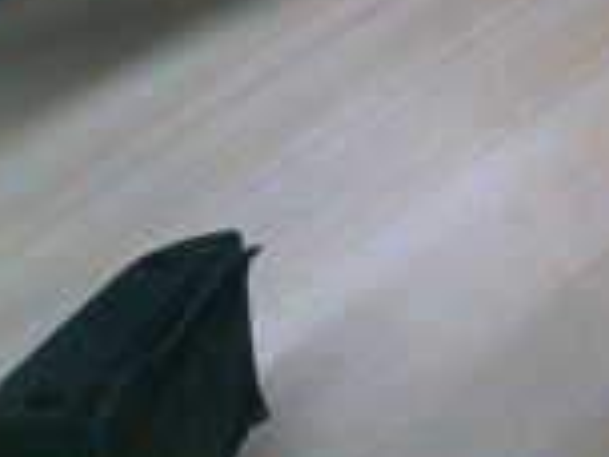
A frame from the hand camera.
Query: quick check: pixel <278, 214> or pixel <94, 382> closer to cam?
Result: That's pixel <94, 382>.
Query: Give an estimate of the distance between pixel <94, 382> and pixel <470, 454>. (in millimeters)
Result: About 65 millimetres.
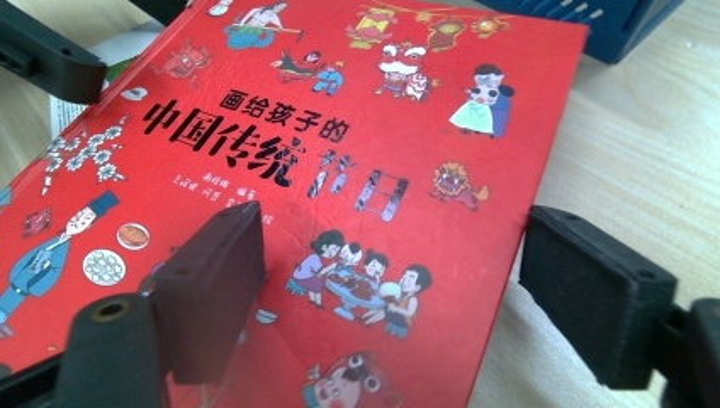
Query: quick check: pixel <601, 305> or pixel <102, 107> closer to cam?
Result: That's pixel <601, 305>.
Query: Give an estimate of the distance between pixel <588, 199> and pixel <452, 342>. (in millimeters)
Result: About 84 millimetres.
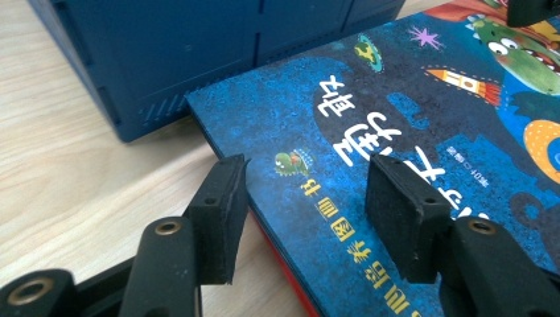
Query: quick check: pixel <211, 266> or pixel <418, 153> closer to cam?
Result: That's pixel <211, 266>.
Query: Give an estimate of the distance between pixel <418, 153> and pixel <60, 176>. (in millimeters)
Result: About 168 millimetres.
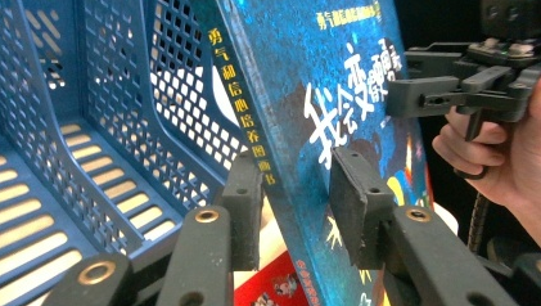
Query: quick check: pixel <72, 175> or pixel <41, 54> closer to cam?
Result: That's pixel <72, 175>.
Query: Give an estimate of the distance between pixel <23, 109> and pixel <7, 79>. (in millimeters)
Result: About 27 millimetres.
